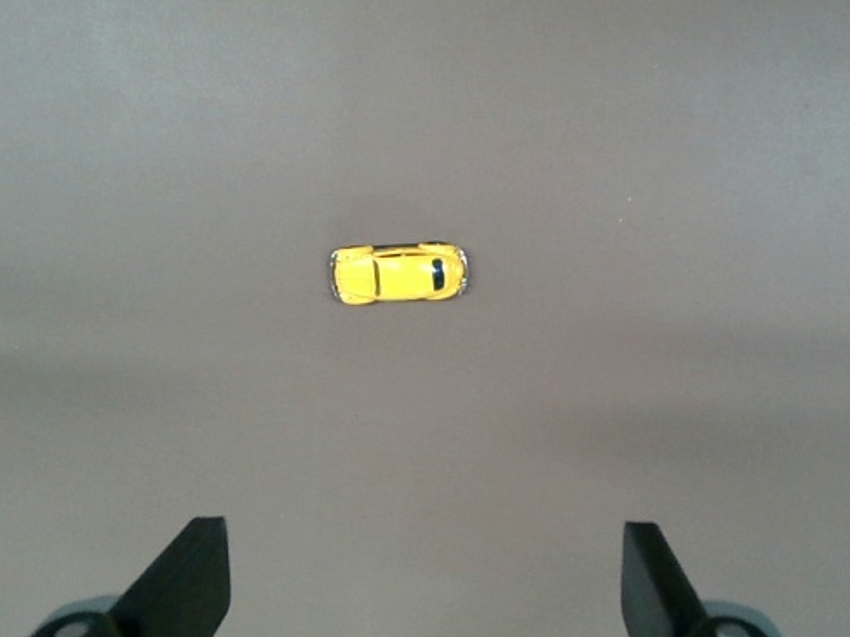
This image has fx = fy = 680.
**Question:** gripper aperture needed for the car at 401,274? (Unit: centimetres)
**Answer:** Around 4.5 centimetres

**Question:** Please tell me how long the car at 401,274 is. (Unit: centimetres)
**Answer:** Around 11.0 centimetres

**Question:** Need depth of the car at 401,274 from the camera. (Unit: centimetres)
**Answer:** Around 53.6 centimetres

